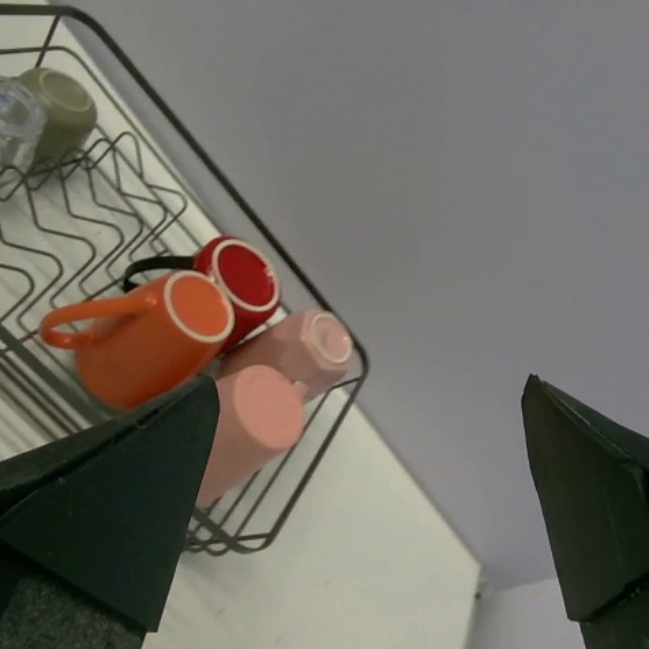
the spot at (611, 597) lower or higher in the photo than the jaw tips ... Lower
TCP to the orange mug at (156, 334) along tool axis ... 15 centimetres
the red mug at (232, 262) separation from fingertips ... 34 centimetres
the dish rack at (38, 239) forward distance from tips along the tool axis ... 26 centimetres
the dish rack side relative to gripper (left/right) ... Left
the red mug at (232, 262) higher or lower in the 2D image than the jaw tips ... Higher
